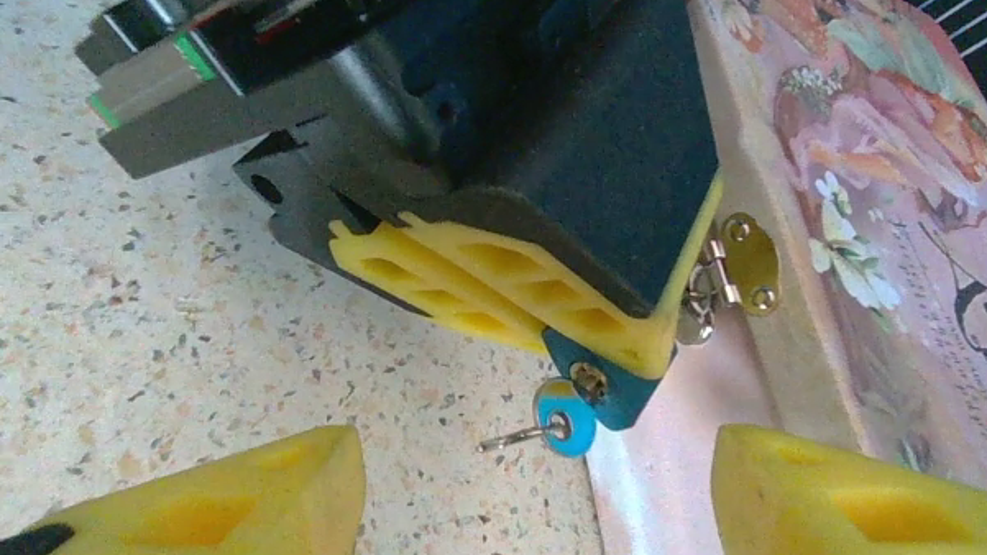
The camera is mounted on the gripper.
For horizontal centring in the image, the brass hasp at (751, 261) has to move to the left.
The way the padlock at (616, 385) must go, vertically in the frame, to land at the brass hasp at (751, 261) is up.
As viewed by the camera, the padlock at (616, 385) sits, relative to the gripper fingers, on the right.
